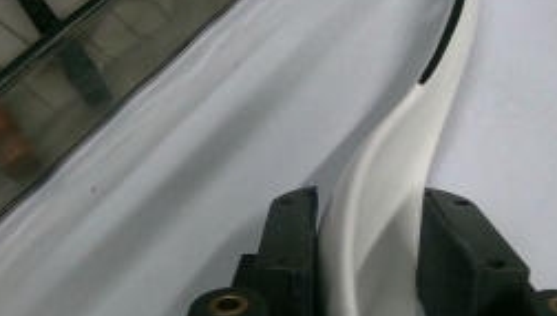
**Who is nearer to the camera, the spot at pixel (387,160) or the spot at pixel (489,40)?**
The spot at pixel (387,160).

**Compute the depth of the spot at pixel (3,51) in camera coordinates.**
142mm.

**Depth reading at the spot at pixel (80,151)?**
128mm.

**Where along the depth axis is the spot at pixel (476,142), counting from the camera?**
122mm.

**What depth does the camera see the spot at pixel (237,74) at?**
136mm.

